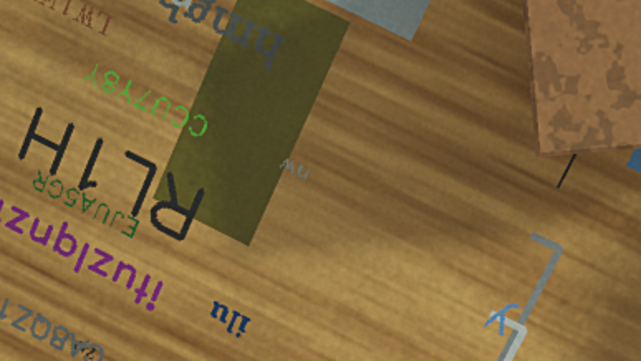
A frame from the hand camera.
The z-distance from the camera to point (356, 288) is 0.222m.
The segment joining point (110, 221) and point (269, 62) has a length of 0.049m.
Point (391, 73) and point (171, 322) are 0.072m apart.
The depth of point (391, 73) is 0.213m.
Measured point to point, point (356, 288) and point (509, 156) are 0.042m apart.
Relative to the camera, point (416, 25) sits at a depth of 0.211m.
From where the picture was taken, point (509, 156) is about 0.211m away.
